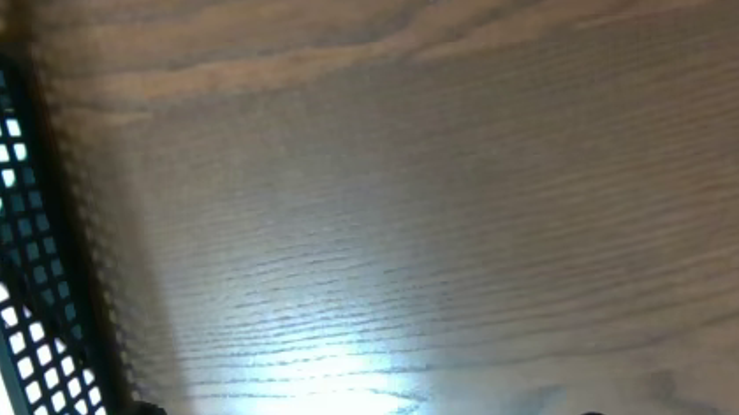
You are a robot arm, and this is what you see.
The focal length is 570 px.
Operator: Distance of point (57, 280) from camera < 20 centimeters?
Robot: nope
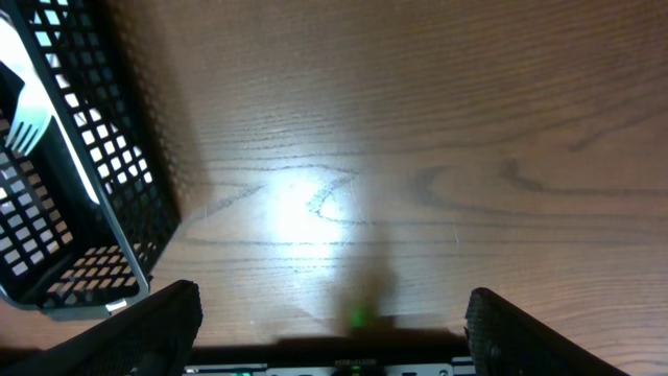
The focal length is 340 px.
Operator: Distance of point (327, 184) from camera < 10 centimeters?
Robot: nope
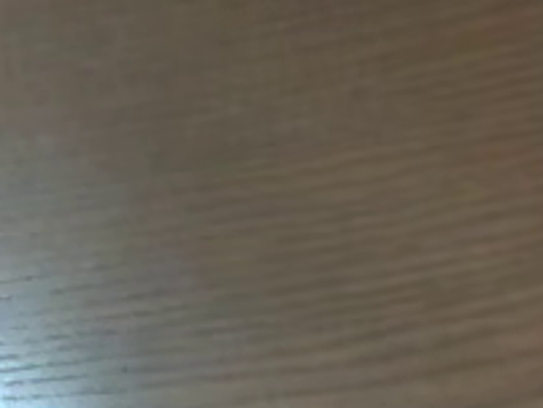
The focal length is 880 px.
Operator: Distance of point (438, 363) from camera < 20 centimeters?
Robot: nope
